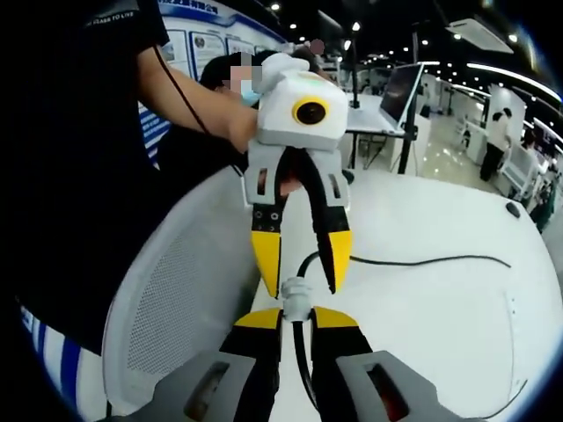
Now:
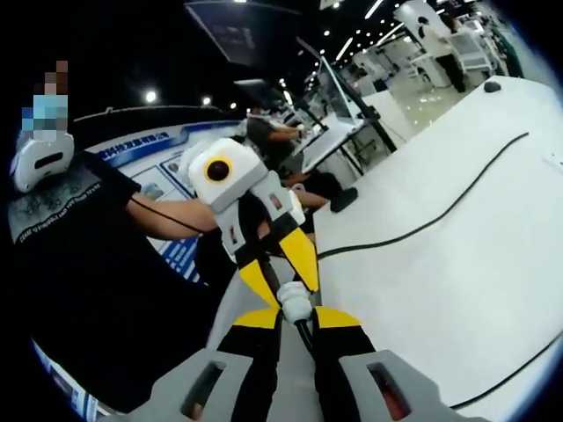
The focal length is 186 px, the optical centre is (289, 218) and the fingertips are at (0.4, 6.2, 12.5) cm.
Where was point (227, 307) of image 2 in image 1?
[177, 219]
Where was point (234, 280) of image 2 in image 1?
[196, 194]
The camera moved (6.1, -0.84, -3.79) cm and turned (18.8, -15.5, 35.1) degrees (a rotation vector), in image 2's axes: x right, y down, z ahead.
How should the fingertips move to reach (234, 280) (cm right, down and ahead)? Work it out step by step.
In image 1: (196, 194)
Lens distortion: too large to triangulate
Depth ≈ 33.8 cm
Right of the camera ≈ -10.7 cm
Down from the camera ≈ 12.2 cm
Offset = (right, down, depth) - fingertips = (-10.7, 12.2, 33.8) - (0.4, 6.2, 12.5) = (-11.1, 6.0, 21.3) cm
Would the fingertips close on that exact spot? no
